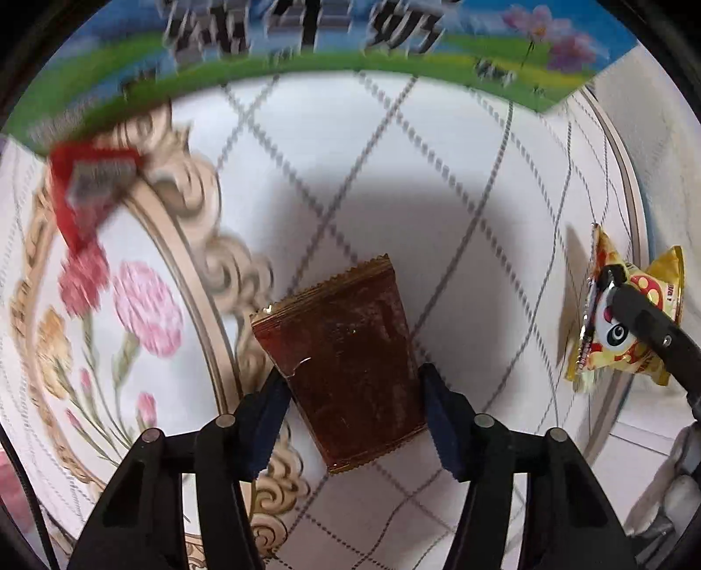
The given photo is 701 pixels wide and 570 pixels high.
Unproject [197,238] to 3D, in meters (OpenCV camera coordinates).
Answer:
(-0.061, -0.023, 0.094)

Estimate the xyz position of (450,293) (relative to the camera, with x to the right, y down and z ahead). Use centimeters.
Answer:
(4.2, -0.1, 10.8)

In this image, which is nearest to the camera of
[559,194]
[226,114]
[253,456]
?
[253,456]

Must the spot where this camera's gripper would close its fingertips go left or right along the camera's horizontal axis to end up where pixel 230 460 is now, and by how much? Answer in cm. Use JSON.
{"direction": "left", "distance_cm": 3.3}

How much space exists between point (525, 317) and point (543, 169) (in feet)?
0.293

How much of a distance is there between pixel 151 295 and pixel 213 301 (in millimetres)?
31

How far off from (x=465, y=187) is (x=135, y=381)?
0.580 feet

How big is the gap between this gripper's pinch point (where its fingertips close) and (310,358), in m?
0.040

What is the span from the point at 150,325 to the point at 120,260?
33 mm

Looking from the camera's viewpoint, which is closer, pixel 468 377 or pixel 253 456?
pixel 253 456

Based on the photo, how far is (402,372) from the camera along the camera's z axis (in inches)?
4.01

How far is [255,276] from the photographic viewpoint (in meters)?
0.097

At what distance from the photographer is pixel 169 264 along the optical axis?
3.62 inches

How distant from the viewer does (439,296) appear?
4.24 inches

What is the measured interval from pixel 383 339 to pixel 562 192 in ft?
0.473

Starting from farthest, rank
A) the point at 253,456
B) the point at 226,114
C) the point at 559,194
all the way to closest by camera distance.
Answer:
the point at 559,194
the point at 226,114
the point at 253,456

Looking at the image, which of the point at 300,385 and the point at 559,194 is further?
the point at 559,194

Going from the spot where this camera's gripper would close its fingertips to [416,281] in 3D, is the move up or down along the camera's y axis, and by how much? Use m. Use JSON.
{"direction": "up", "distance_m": 0.041}

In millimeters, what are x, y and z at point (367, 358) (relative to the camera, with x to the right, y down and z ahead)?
(6, 23, 99)

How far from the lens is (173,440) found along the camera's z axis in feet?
0.210

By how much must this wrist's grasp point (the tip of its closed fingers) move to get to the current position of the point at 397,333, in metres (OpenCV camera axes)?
(0.018, -0.021, -0.031)

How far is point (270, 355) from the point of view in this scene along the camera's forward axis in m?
0.093

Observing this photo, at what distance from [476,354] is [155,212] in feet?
0.513

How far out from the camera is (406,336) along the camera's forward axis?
0.101m

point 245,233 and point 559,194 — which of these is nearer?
point 245,233

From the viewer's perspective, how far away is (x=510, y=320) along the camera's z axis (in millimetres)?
114

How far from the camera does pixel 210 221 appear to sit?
0.308ft
